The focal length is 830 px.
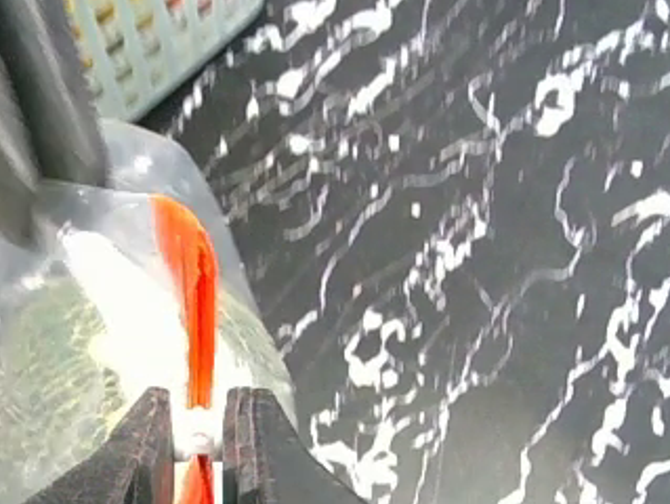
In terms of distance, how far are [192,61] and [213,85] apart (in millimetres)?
21

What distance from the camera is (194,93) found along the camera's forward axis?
1.733 ft

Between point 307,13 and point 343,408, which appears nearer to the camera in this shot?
point 343,408

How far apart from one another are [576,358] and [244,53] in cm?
28.1

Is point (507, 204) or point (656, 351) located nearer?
point (656, 351)

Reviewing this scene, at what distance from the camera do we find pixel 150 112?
0.521 m

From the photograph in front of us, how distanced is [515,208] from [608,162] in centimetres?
6.2

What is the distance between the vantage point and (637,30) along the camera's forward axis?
540 millimetres

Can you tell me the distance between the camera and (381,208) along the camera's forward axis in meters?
0.478

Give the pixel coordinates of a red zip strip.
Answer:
(187, 290)

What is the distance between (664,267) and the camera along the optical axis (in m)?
0.454

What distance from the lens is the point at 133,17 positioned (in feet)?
1.475

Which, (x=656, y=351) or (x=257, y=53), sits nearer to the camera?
(x=656, y=351)

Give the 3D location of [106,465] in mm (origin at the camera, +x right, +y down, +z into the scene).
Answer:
(-30, 28, 103)

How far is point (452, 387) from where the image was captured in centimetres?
42.2

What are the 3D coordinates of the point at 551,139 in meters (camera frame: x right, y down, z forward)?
(0.124, -0.064, 0.500)

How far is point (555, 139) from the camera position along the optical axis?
1.639 ft

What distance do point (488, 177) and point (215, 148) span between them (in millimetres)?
162
